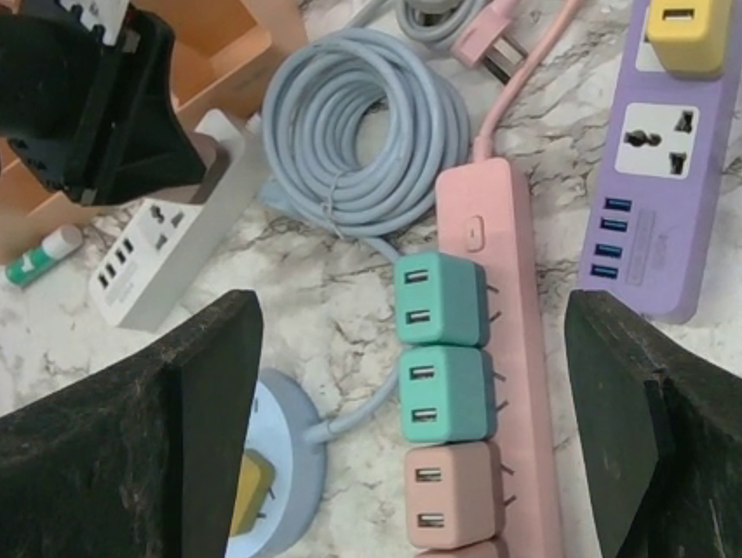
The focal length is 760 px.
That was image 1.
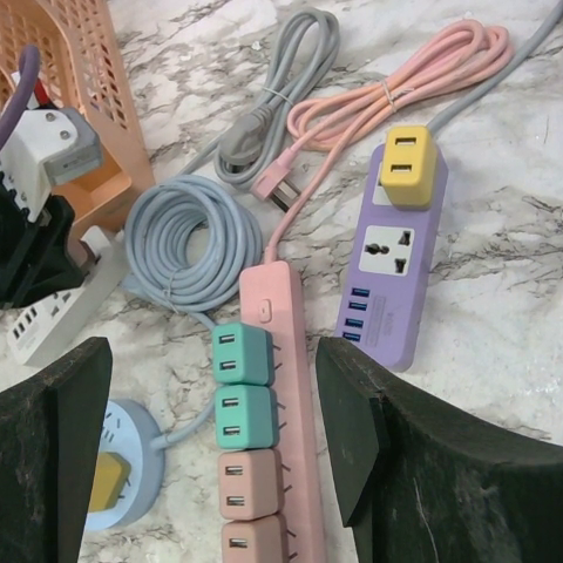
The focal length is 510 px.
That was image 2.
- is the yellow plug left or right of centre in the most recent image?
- right
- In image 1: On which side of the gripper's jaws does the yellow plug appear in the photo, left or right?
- right
